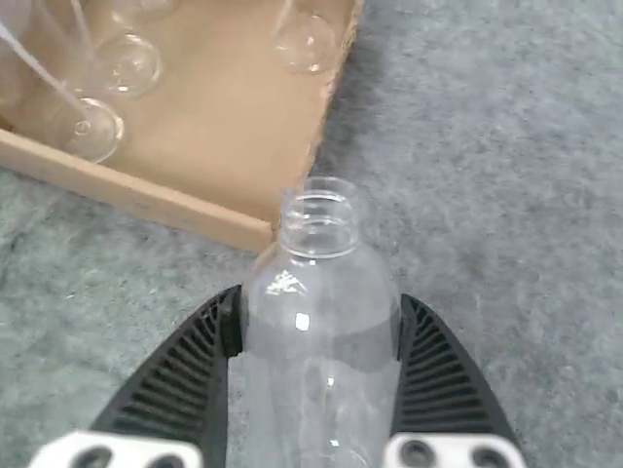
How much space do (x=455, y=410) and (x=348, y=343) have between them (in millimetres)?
38

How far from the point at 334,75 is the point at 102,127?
139 mm

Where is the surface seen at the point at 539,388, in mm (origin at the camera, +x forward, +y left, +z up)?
(225, -111, -78)

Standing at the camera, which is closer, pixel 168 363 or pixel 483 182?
pixel 168 363

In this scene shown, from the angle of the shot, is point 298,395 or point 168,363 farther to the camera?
point 298,395

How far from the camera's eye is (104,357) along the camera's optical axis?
21.6 centimetres

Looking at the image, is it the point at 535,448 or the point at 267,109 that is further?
the point at 267,109

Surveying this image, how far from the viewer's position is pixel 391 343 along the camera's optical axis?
0.124 m

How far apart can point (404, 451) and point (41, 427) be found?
0.201 meters

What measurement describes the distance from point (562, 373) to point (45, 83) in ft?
1.088

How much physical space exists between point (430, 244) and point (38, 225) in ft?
0.699

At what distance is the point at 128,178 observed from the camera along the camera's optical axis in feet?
0.621

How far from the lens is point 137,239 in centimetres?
23.7

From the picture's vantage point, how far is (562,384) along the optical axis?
226 mm

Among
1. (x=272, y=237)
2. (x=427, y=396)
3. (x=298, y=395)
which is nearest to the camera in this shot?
(x=427, y=396)

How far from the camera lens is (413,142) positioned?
0.267 metres

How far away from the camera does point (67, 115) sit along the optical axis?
0.838 feet

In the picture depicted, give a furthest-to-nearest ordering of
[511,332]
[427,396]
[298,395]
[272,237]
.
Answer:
[511,332] → [272,237] → [298,395] → [427,396]

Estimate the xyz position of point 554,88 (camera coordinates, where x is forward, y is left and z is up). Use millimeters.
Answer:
(287, -152, 95)

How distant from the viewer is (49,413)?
0.206m

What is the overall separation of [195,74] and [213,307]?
0.196m

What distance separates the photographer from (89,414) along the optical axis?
20.7 centimetres

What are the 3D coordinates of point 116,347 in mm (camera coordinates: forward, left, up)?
(218, 101, -56)
